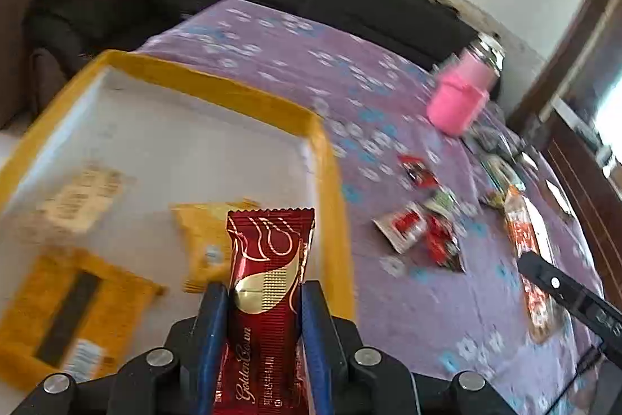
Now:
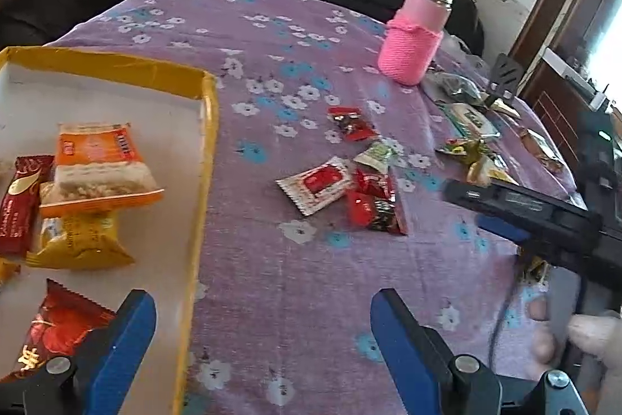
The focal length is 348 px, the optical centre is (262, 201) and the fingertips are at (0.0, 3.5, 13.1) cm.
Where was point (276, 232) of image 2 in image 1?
[377, 266]
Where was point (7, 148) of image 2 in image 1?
[119, 158]
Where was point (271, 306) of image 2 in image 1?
[382, 329]
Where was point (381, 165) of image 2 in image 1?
[446, 212]
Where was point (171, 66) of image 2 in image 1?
[281, 101]
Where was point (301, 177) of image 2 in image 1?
[391, 219]
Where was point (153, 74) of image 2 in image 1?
[264, 106]
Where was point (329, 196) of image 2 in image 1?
[413, 237]
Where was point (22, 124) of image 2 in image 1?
[132, 136]
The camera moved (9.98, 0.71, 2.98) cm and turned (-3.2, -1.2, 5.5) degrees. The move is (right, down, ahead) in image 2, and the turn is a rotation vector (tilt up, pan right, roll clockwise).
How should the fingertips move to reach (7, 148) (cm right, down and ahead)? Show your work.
Match in image 1: (119, 158)
Lens distortion: too large to triangulate
Estimated depth ≈ 23.0 cm
Right of the camera ≈ -21.2 cm
Down from the camera ≈ -4.5 cm
Offset = (right, down, depth) - fingertips = (-21.2, -4.5, 23.0) - (0.0, 3.5, 13.1) = (-21.2, -8.0, 9.9) cm
Is that point where the fingertips would close? no
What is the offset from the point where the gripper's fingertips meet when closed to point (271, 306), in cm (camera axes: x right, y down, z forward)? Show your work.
Match in image 1: (382, 329)
Lens distortion: too large to triangulate
Estimated depth ≈ 21.8 cm
Right of the camera ≈ 0.6 cm
Down from the camera ≈ 6.8 cm
Offset = (right, down, depth) - fingertips = (0.6, 6.8, 21.8) - (0.0, 3.5, 13.1) = (0.6, 3.3, 8.7) cm
Is that point where the fingertips would close? no
